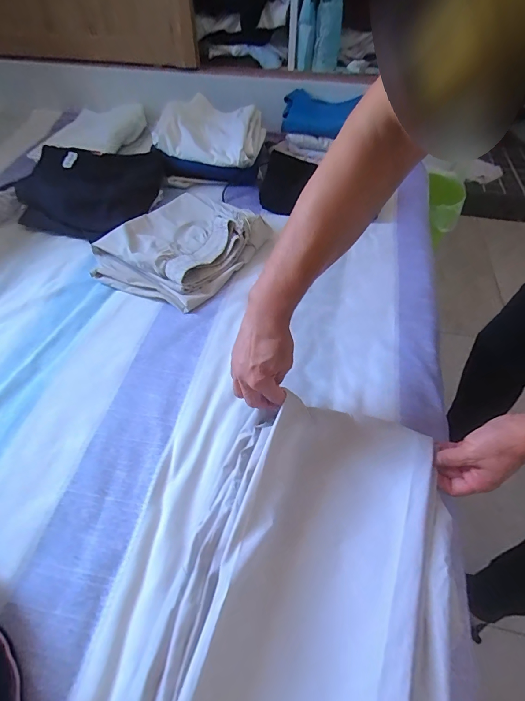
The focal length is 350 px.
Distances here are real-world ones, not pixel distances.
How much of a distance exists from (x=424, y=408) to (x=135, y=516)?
40.9 cm

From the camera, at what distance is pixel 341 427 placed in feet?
1.465

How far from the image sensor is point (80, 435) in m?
0.465

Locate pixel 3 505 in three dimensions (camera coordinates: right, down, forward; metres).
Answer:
(-0.307, 0.184, 0.410)

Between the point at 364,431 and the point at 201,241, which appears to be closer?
the point at 364,431

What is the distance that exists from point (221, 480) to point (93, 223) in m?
0.609

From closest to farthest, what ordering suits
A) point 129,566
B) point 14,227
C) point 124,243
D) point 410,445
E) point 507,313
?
point 129,566, point 410,445, point 507,313, point 124,243, point 14,227

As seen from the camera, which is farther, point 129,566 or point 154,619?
point 129,566

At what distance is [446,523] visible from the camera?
36.8 cm

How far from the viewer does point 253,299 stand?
375 mm

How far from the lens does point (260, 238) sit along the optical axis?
671 millimetres

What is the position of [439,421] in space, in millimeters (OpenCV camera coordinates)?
(259, 103, 504)

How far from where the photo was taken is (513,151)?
5.614 ft

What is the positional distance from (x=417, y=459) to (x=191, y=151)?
0.776 m

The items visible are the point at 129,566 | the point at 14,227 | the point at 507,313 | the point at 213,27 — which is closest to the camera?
the point at 129,566

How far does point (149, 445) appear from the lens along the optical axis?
1.489ft

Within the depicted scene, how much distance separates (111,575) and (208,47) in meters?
1.137

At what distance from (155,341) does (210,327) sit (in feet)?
0.303

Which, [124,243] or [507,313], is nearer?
[507,313]

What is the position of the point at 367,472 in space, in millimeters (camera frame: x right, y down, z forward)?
(125, 145, 411)

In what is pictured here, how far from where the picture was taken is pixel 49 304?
623mm

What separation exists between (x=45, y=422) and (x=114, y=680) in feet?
1.004

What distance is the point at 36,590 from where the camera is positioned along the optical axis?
362 millimetres
